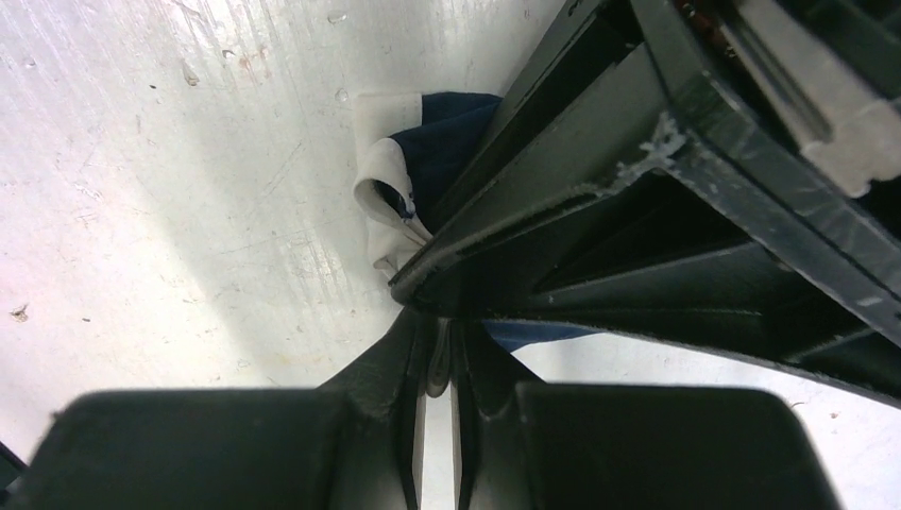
Which side of the fingers is the navy fabric @ <439, 143> on, and how far over? In cm, please.
Answer: Right by 0.1 centimetres
How far ahead of the fingertips, along the gripper's axis, is the navy fabric @ <439, 143>? In cm, please.
Answer: 2.0 centimetres
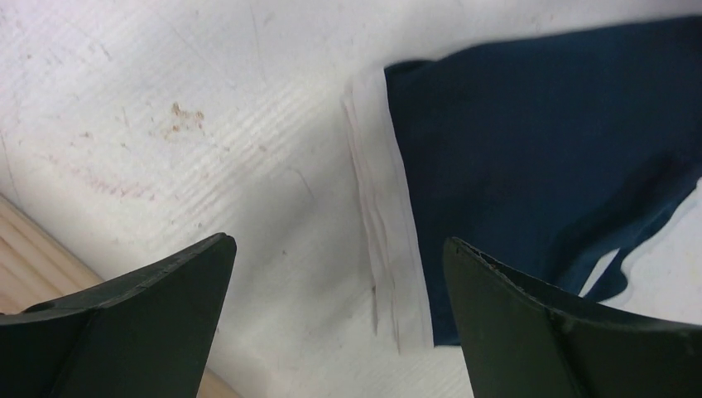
Which side of the fingers is the navy fabric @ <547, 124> on, and how far over? In cm, please.
Answer: Right by 10.4 centimetres
How far ahead of the fingertips, along the gripper's axis, is the navy fabric? In cm, please.
Answer: 6.3 centimetres
